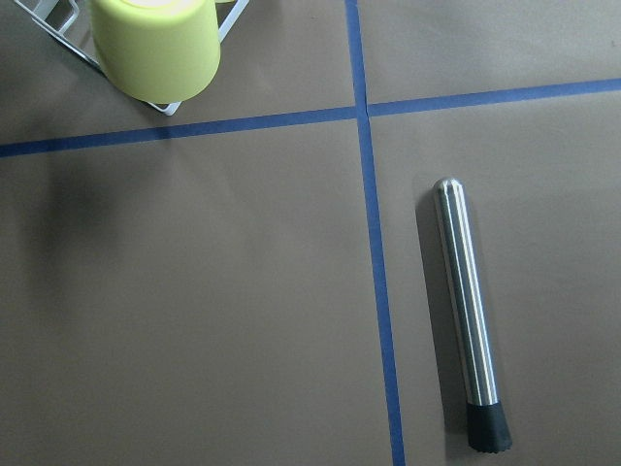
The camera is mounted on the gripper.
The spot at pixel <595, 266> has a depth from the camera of 35.8 centimeters.
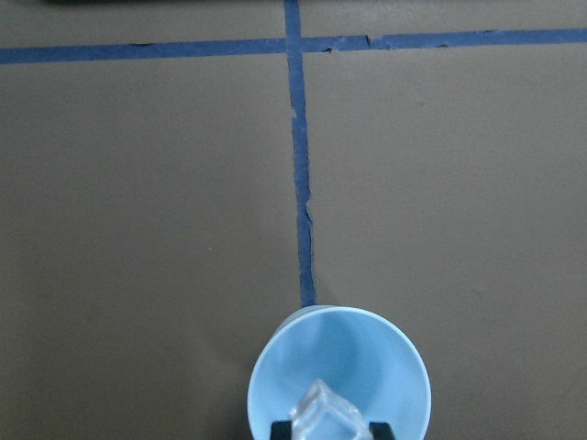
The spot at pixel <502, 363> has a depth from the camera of 26.4 centimeters.
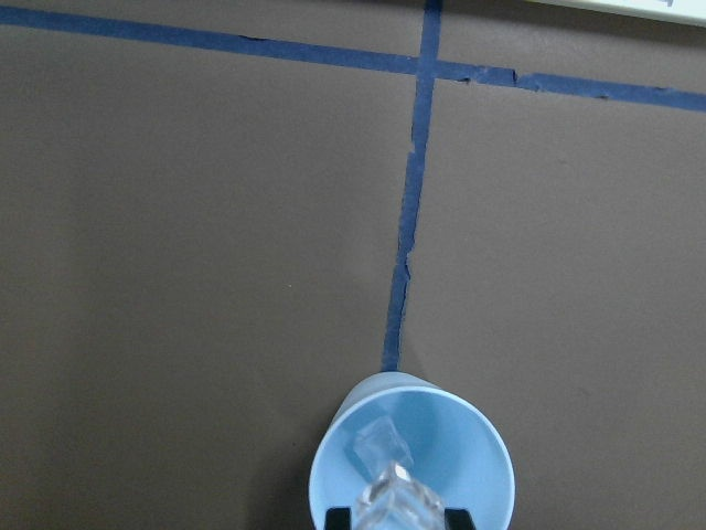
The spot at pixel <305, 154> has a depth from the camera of 27.4 centimeters.
